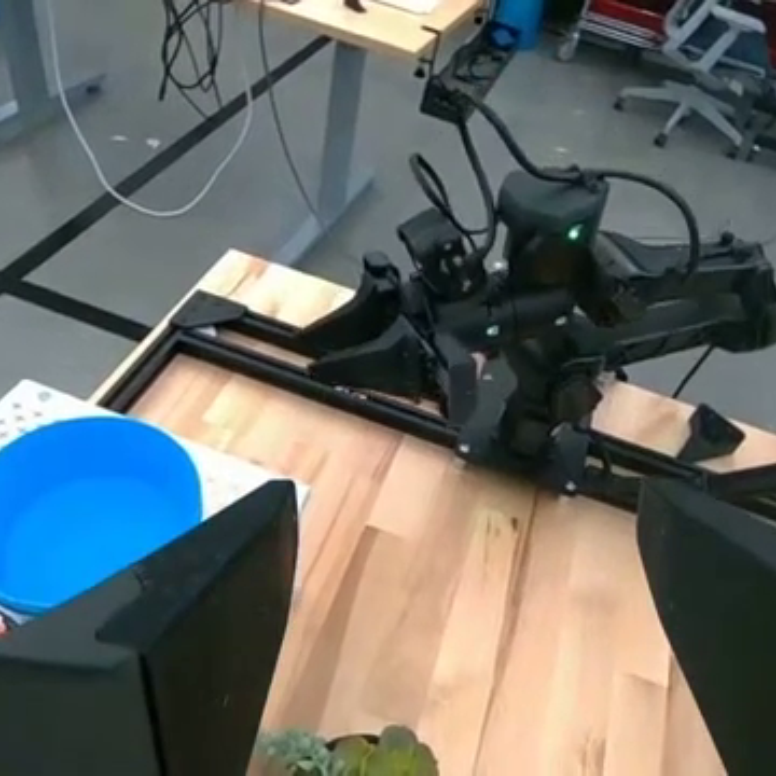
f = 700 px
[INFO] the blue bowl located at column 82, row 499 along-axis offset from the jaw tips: 27 cm
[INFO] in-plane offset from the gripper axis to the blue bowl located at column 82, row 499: 21 cm to the left, 14 cm down
